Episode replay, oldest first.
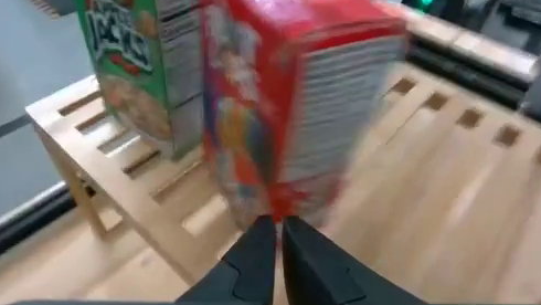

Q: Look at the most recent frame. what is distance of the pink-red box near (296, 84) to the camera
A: 10.4 cm.
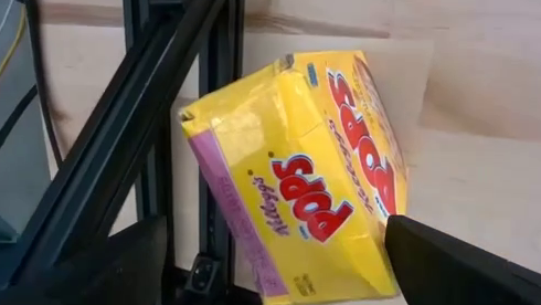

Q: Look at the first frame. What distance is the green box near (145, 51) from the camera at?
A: 17.5 cm.
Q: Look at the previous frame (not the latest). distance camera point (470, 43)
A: 70.7 cm.
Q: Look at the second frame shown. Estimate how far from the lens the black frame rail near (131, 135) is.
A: 13.7 cm.
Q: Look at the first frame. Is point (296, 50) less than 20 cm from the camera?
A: Yep.
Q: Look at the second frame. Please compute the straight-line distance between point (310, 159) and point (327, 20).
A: 13.2 cm.
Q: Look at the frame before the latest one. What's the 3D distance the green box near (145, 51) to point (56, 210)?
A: 29.2 cm.
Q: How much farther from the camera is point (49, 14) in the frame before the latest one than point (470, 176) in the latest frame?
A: 212.9 cm.
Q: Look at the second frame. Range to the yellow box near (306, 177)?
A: 10.3 cm.
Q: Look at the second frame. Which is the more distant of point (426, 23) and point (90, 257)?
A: Point (426, 23).
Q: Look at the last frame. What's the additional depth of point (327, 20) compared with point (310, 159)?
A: 10.6 cm.
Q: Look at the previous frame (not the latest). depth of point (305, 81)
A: 10.4 cm.
